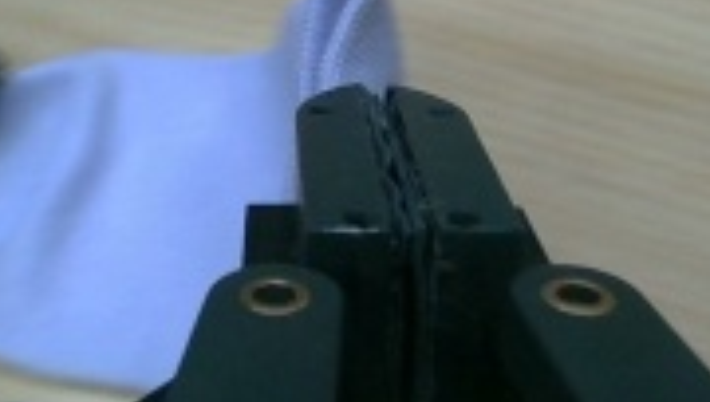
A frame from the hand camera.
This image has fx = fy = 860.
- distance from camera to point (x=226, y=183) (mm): 186
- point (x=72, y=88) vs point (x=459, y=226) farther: point (x=72, y=88)
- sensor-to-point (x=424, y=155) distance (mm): 93
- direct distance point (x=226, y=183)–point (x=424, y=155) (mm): 99
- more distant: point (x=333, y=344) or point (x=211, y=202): point (x=211, y=202)
